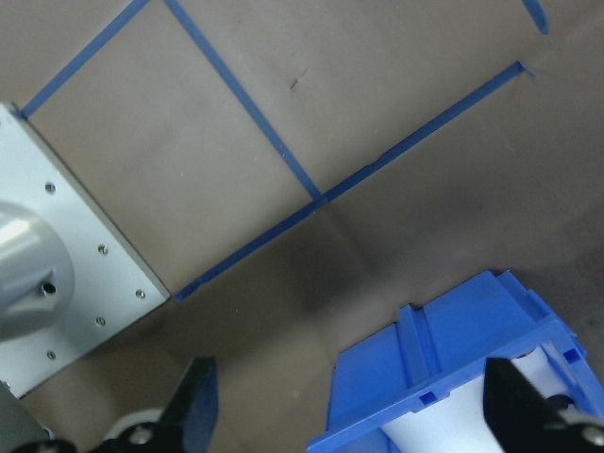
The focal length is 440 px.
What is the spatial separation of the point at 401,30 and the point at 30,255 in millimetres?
404

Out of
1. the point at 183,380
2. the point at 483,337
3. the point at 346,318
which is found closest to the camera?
the point at 183,380

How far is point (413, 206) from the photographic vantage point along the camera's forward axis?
40.5 centimetres

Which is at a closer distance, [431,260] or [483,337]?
[483,337]

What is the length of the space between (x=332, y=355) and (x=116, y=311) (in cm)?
23.5

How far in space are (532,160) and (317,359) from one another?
282 mm

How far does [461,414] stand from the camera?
1.483 feet

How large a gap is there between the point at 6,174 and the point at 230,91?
0.247 metres

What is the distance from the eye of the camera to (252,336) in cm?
46.3

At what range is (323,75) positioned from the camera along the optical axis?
1.261 feet

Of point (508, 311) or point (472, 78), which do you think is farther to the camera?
point (472, 78)

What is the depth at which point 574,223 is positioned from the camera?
1.282ft

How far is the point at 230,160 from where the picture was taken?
1.361 ft

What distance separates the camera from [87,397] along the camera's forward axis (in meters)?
0.512

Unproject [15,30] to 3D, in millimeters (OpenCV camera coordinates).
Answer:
(-272, -184, 407)

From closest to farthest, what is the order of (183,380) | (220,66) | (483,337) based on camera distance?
(183,380), (483,337), (220,66)

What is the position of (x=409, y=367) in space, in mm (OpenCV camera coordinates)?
(82, 111, 345)

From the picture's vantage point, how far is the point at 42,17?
0.401 metres

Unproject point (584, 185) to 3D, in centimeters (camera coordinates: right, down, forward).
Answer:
(24.4, -3.6, 38.1)

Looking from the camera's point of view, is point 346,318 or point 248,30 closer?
point 248,30

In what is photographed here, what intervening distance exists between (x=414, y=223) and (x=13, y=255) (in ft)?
1.259

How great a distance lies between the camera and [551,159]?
379mm
